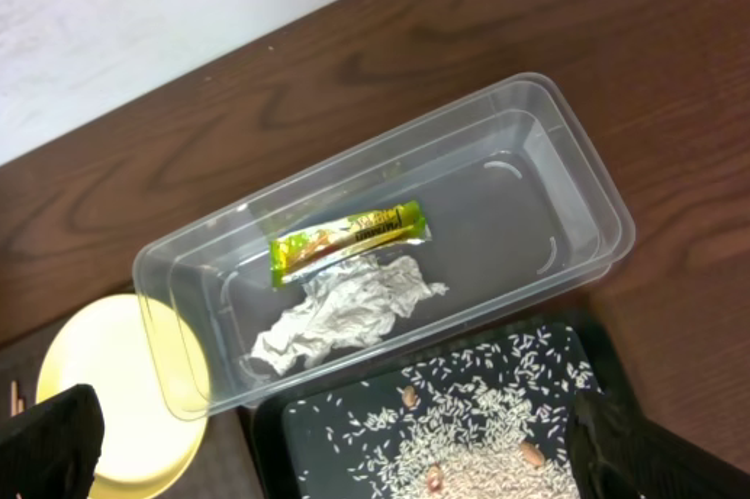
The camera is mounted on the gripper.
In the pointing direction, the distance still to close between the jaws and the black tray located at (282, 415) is 238 mm.
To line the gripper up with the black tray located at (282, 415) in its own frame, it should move 41 mm left and 221 mm down.
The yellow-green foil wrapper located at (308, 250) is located 307 mm from the end effector's fingertips.
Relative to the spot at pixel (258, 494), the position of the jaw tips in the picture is higher.
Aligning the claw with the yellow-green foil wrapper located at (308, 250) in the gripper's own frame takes 19 mm left and 90 mm down.
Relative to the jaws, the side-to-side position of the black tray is 41 mm left.
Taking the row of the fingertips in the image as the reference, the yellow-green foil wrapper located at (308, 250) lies above it.
